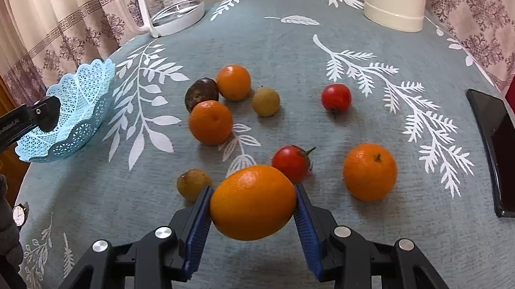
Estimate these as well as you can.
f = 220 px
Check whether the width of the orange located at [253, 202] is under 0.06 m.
Yes
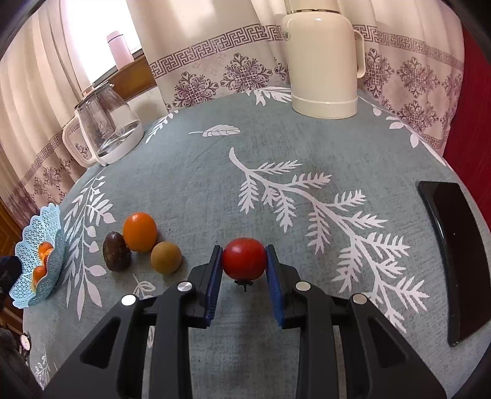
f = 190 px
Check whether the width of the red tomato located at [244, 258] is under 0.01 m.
No
